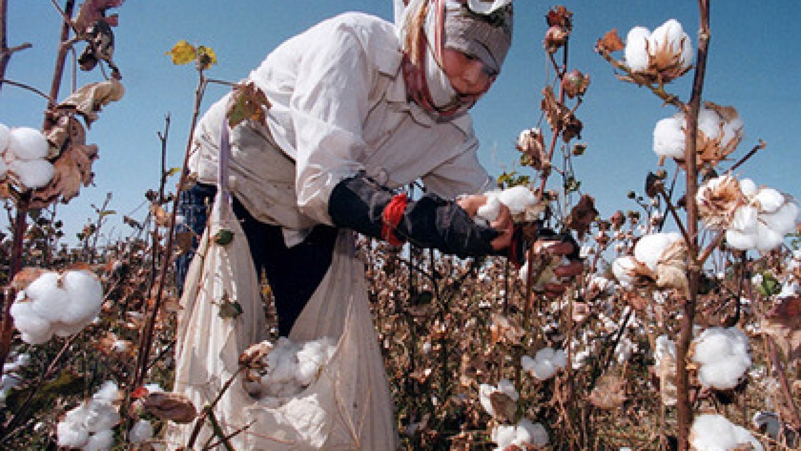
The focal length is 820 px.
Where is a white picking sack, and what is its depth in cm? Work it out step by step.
Pixel: (223, 341)
Edge pixels: (190, 271), (394, 450)
Span in the image = sqrt((394 - 190)^2 + (450 - 271)^2) = 271 px
Real span: about 56.5 cm
Distance = focal length * real span / span in the image = 820 * 56.5 / 271 = 171.0 cm
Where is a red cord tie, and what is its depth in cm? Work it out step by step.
Pixel: (393, 218)
Edge pixels: (388, 242), (398, 194)
Span in the image = sqrt((398 - 388)^2 + (242 - 194)^2) = 49 px
Real span: about 9.5 cm
Distance = focal length * real span / span in the image = 820 * 9.5 / 49 = 159.0 cm
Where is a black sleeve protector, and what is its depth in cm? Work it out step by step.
Pixel: (415, 220)
Edge pixels: (331, 196), (494, 238)
Span in the image = sqrt((494 - 331)^2 + (238 - 196)^2) = 168 px
Real span: about 31.8 cm
Distance = focal length * real span / span in the image = 820 * 31.8 / 168 = 155.2 cm
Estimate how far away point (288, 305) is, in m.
2.03
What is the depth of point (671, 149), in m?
1.07
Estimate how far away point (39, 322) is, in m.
0.99
